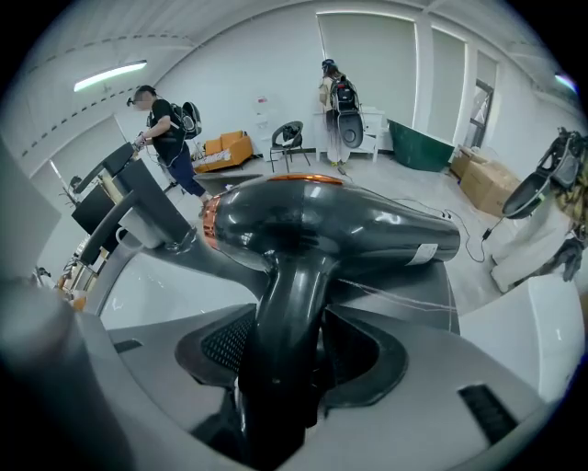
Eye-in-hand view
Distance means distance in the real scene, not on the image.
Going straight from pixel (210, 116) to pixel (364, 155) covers three hundred eleven centimetres.
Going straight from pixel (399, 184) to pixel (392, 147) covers one hundred five centimetres.
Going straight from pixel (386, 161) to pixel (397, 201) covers one hundred nine centimetres.
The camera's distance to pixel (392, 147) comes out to one hundred ninety centimetres.
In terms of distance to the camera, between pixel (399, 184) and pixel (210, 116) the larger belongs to pixel (210, 116).
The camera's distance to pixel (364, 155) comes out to two hundred nine centimetres.
